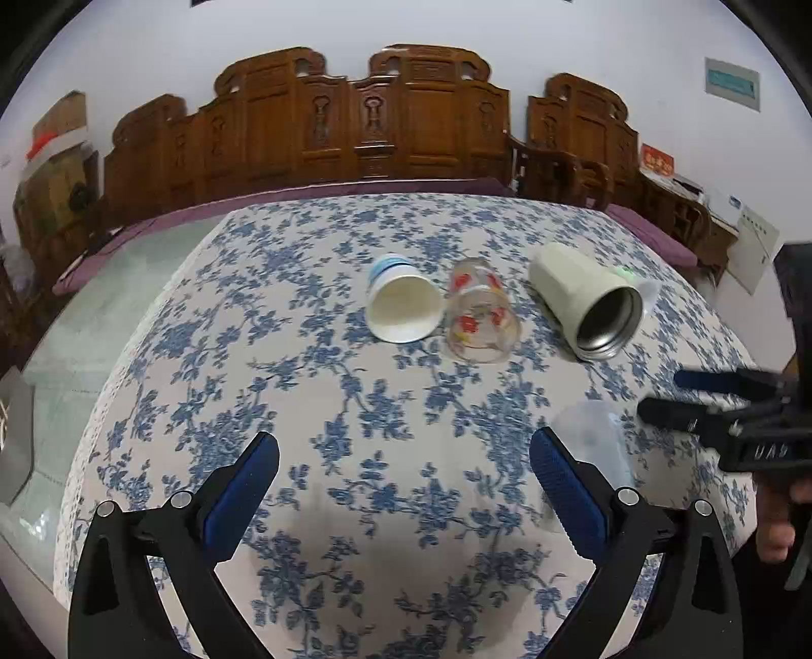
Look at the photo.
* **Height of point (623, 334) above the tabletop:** 27 mm.
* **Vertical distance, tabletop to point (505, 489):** 0 mm.
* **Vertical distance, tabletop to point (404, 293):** 50 mm.
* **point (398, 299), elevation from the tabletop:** 44 mm.
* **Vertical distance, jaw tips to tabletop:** 92 mm.
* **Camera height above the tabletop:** 207 mm.
